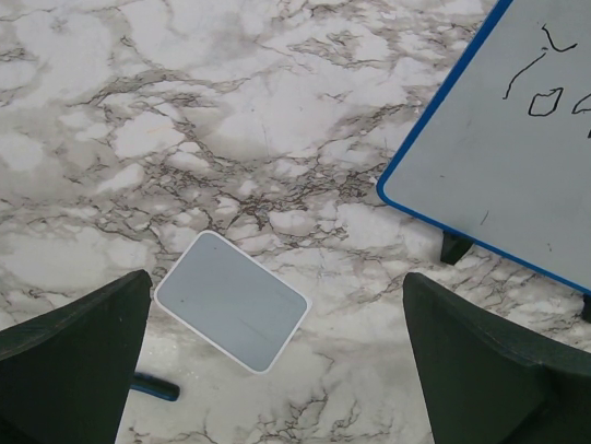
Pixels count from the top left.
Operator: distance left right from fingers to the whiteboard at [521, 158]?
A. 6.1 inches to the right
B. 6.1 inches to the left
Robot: A. 6.1 inches to the right
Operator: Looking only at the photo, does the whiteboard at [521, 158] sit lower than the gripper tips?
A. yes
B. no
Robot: B. no
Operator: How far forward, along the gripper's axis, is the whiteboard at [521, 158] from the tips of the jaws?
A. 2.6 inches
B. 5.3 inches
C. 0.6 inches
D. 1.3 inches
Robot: B. 5.3 inches
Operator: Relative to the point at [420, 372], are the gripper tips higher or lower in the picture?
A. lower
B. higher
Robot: B. higher
